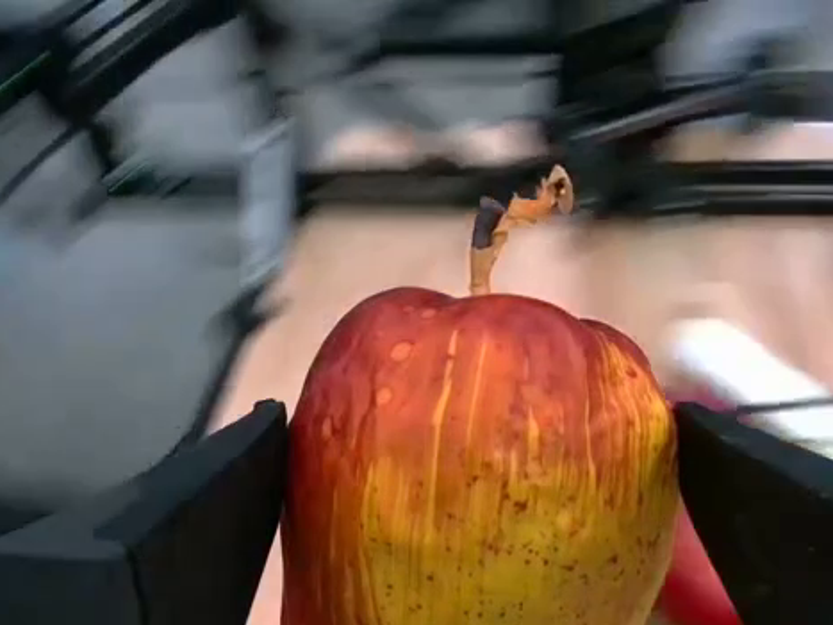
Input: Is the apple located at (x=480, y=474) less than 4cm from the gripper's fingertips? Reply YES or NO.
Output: YES
